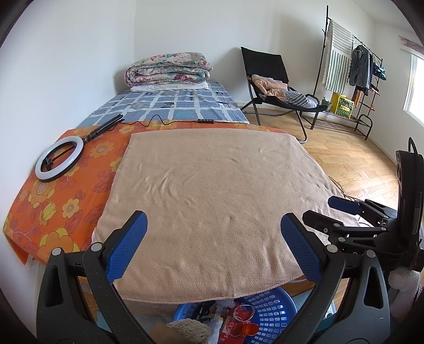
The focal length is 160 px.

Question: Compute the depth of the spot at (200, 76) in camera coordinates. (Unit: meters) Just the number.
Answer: 1.221

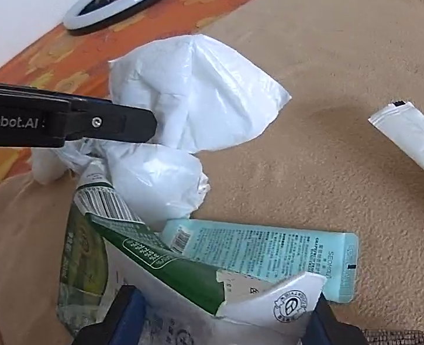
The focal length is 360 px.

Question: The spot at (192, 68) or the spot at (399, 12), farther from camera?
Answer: spot at (399, 12)

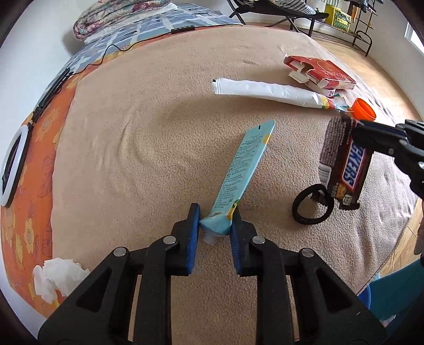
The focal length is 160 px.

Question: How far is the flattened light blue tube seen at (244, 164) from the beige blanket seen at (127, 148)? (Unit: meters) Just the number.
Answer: 0.120

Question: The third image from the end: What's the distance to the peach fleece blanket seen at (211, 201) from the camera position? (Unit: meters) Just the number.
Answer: 0.357

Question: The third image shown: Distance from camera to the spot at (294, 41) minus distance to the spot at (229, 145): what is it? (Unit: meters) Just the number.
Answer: 0.133

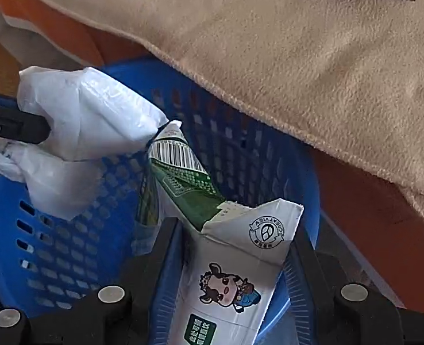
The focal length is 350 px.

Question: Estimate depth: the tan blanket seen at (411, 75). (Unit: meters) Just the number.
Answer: 0.187

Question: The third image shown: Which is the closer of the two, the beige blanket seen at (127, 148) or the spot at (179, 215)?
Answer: spot at (179, 215)

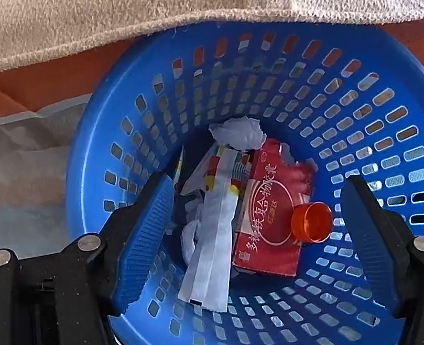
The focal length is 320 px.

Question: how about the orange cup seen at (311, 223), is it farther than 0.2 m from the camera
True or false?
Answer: true

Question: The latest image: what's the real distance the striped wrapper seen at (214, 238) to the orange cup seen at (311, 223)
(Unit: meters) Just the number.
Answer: 0.119

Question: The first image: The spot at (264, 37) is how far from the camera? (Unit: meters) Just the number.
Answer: 1.377

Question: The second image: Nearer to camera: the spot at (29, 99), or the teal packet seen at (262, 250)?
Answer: spot at (29, 99)

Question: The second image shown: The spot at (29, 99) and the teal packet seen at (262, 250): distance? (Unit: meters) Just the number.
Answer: 0.125

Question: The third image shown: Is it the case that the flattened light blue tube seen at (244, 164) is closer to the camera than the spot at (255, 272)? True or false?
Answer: false

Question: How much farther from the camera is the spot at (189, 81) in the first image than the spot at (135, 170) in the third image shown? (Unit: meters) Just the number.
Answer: 1.093

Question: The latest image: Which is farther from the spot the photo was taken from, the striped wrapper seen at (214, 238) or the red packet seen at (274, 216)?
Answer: red packet

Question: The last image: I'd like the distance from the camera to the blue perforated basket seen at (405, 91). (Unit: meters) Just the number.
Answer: 0.197

